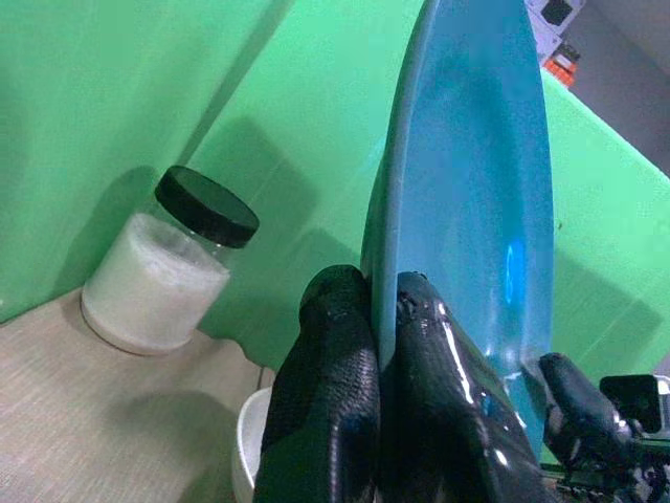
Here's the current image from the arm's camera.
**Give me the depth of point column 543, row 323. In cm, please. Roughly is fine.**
24 cm

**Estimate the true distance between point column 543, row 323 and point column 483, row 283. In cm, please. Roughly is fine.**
6 cm

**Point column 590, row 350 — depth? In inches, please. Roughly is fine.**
22 in

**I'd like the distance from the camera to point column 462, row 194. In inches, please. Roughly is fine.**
7 in

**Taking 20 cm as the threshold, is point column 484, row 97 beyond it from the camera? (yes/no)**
no

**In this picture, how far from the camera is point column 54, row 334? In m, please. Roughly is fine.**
0.34 m

